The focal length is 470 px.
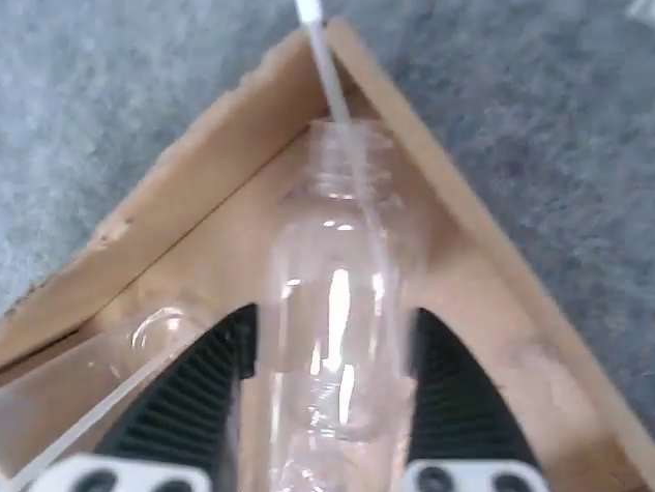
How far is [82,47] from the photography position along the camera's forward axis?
0.172 metres

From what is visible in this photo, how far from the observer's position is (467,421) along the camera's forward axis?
0.300 feet

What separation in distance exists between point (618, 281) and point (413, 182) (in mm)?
65

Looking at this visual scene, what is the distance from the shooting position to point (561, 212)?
0.435 feet

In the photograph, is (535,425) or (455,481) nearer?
(455,481)

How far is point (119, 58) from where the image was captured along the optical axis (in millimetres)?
168

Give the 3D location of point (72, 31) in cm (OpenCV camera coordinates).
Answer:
(-9.2, -7.8, 17.1)

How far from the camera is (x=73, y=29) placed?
0.561 ft

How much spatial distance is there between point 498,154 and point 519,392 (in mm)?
76

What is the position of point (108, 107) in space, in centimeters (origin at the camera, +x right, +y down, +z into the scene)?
(-8.1, -5.1, 17.4)

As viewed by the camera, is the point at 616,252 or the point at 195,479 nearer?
the point at 195,479

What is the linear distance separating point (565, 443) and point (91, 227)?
0.189 metres

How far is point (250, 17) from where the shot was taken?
152 millimetres

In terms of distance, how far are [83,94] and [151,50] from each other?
0.113 ft

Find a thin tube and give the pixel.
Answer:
(343, 113)

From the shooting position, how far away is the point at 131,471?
0.074m

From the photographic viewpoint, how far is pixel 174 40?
16.1cm
